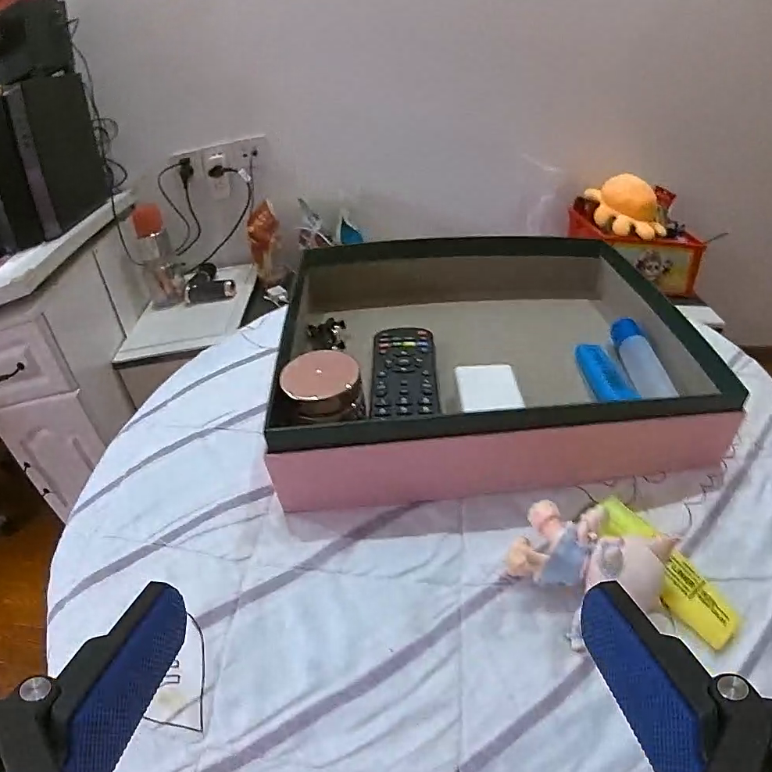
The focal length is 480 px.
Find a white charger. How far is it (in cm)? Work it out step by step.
Pixel: (489, 388)
Edges: (458, 389), (518, 385)
Apparent size = √((518 - 458)² + (389 - 385)²) = 60 px
Physical size ≈ 3.8 cm
Depth = focal length × physical size / apparent size = 480 × 3.8 / 60 = 30.4 cm
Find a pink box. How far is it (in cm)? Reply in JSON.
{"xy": [501, 465], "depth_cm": 24.7}
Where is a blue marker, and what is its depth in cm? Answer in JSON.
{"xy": [602, 375], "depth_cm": 30.3}
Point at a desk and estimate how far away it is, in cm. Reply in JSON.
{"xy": [1, 285], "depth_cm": 62.3}
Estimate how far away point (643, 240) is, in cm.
93.9
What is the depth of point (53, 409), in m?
0.81
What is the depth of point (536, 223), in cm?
104.7
